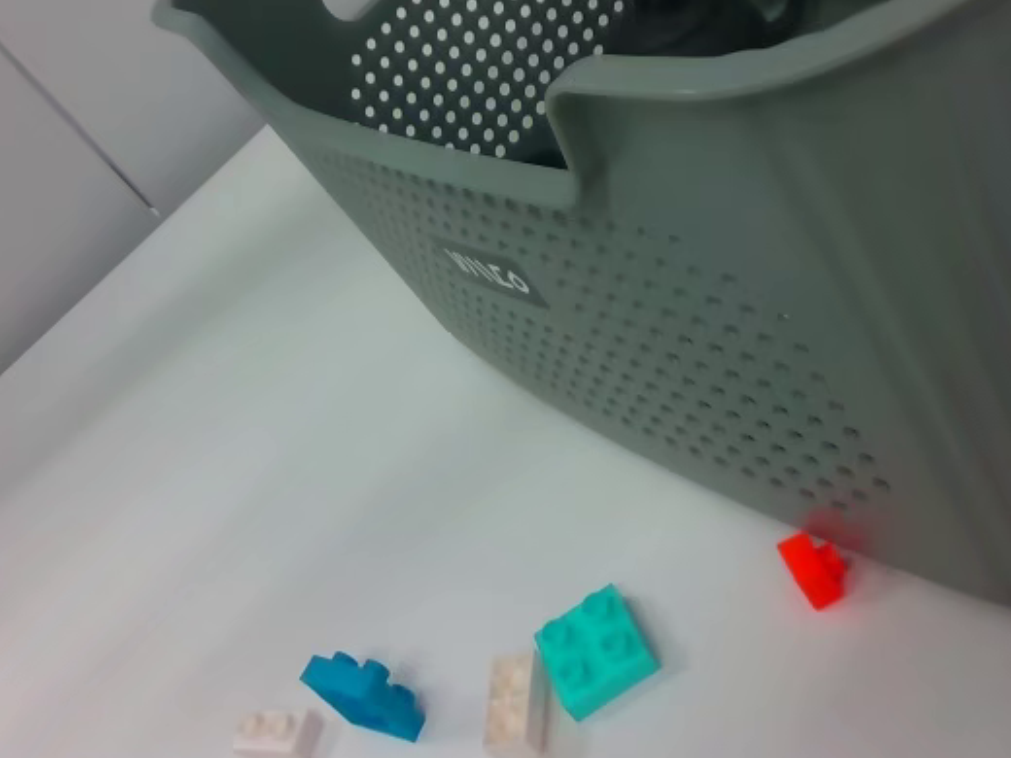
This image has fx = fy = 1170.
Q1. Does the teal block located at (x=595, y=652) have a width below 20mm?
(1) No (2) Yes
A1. (1)

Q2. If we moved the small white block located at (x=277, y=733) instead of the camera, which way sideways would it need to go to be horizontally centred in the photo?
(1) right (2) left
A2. (1)

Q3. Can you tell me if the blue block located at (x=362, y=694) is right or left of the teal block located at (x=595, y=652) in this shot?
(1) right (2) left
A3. (2)

